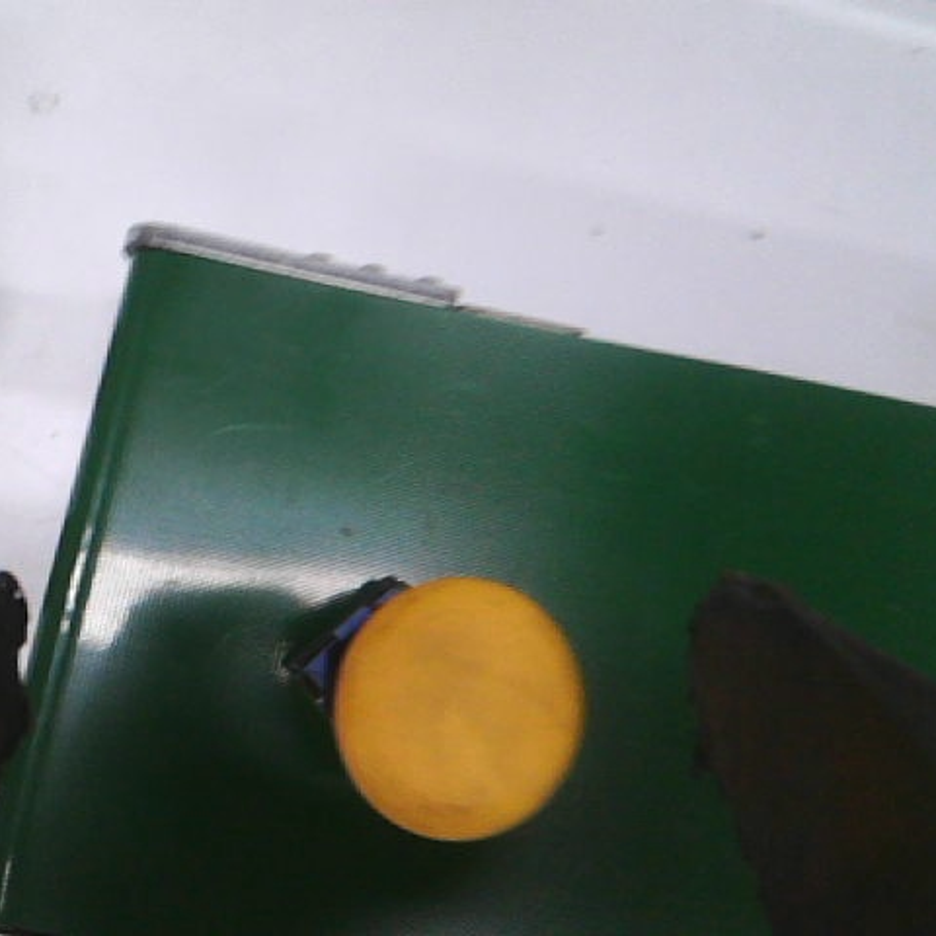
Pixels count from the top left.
The up/down offset of the yellow button near [459, 706] from the tool axis, in the gripper's own frame, is 20 millimetres down.
The yellow button near [459, 706] lies to the gripper's right.
The forward distance from the fingertips along the gripper's axis to the yellow button near [459, 706] is 26 millimetres.
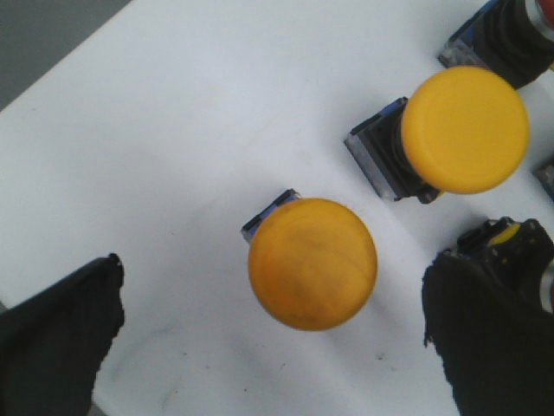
The up/down offset of the yellow button near [312, 260] from the tool axis, in the gripper's own frame, is 10 millimetres up.
The yellow button near [312, 260] lies to the gripper's right.
The forward distance from the fingertips along the gripper's axis to the yellow button near [312, 260] is 10 millimetres.
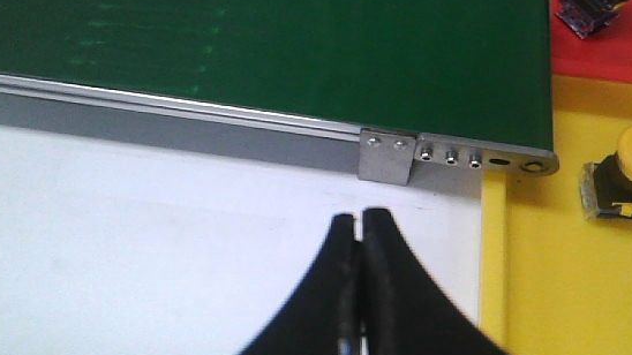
The up/down offset of the yellow tray near [604, 304] from the tool axis, in the gripper's own frame, is 161 millimetres down.
The yellow tray near [604, 304] lies to the gripper's right.
The forward distance from the fingertips along the gripper's axis to the yellow tray near [604, 304] is 174 millimetres.
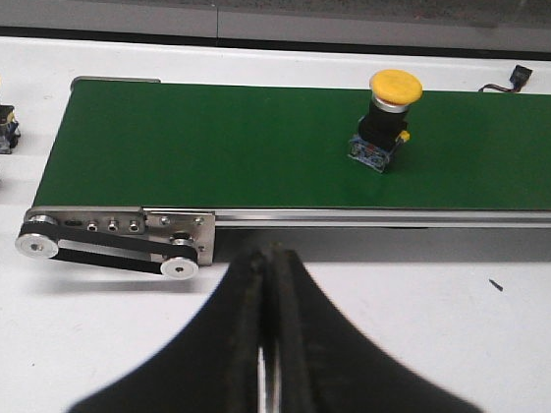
The up/down offset of the yellow button near [395, 86] from the tool axis, in the gripper's own frame, is 6 millimetres up.
The yellow button near [395, 86] lies to the gripper's right.
The forward distance from the fingertips along the gripper's axis to the yellow button near [395, 86] is 264 millimetres.
